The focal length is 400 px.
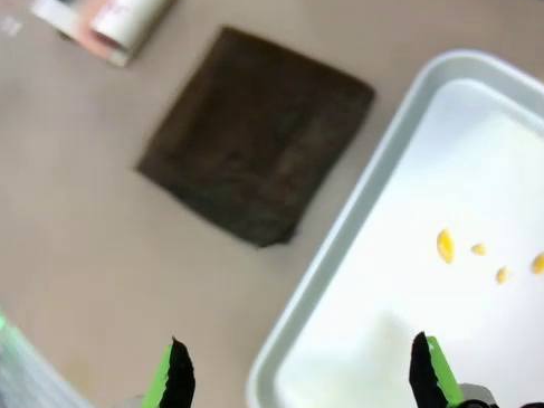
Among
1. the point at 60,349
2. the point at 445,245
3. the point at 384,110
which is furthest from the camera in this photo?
the point at 60,349

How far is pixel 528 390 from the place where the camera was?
0.259 metres

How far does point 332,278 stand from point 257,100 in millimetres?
166

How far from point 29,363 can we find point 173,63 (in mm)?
530

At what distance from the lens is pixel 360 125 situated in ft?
1.096

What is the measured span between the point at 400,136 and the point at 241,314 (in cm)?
19.5

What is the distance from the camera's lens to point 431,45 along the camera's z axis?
13.16 inches

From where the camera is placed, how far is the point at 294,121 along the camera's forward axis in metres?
0.339

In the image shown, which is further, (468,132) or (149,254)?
(149,254)

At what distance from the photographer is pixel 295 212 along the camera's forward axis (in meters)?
0.325

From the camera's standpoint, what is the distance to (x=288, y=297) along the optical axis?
326 mm

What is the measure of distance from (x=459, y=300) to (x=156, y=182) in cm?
28.0

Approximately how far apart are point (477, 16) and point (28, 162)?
516 millimetres

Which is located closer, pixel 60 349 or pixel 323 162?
pixel 323 162

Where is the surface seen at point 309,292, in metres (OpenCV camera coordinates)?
(0.028, 0.066, 0.300)

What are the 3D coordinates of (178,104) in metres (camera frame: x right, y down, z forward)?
(-0.089, -0.094, 0.372)

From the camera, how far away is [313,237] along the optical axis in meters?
0.329

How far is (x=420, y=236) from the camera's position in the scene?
0.306 metres

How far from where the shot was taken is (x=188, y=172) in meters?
0.353

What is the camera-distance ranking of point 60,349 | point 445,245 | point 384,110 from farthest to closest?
1. point 60,349
2. point 384,110
3. point 445,245

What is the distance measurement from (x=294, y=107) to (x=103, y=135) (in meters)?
0.207

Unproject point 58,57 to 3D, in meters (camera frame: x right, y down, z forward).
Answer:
(-0.272, -0.190, 0.451)
